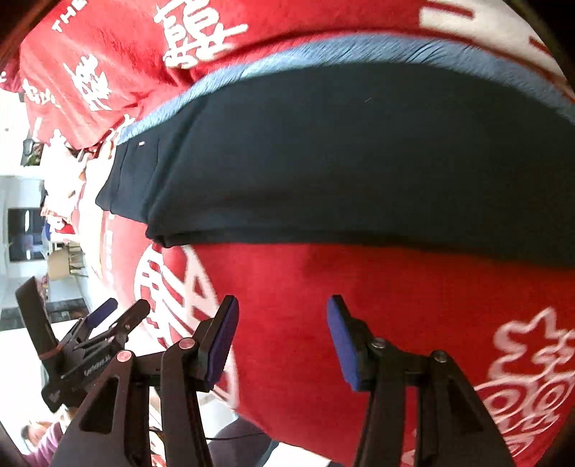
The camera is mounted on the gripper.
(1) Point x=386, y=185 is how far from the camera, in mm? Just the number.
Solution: 147
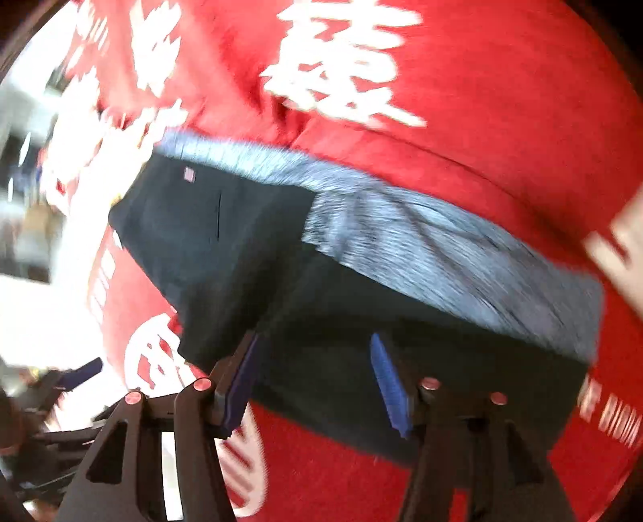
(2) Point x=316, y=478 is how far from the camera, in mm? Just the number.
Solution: 161
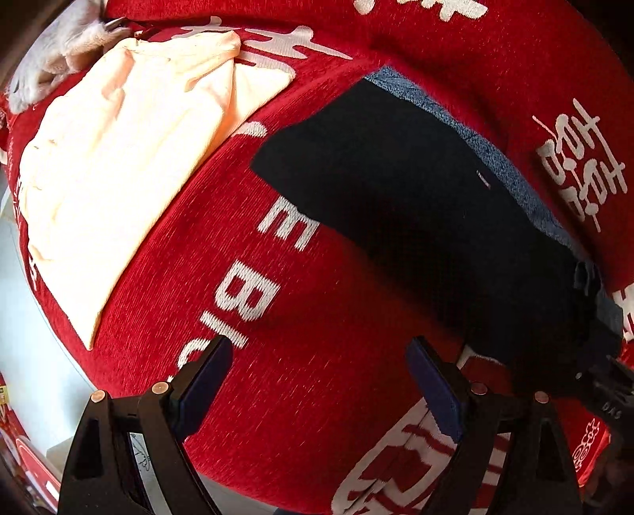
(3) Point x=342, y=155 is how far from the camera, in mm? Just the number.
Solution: 161
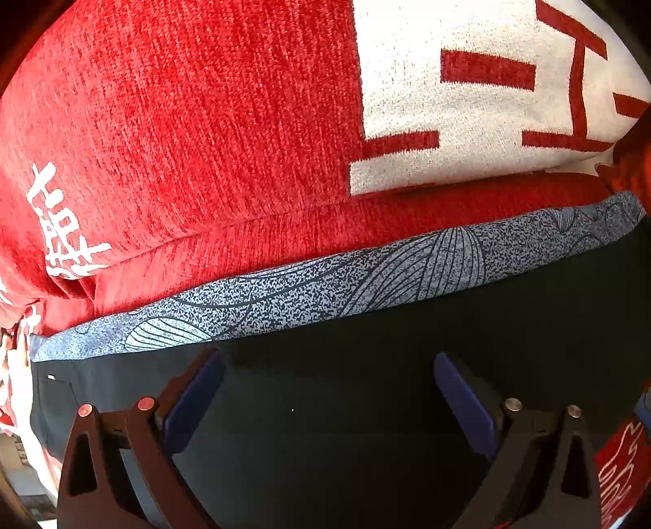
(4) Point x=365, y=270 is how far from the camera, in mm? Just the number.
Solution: 128
